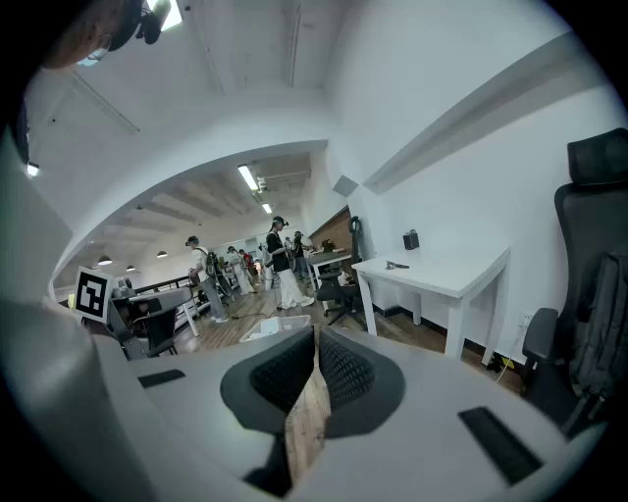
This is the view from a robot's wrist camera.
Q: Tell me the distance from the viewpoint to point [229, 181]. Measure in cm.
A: 386.9 cm
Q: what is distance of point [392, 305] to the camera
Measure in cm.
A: 157.1 cm
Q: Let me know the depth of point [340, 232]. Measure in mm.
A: 3001 mm
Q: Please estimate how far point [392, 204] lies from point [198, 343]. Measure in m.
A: 3.218 m
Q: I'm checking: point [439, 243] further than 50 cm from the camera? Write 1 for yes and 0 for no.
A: 1
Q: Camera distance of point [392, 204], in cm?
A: 133.1 cm
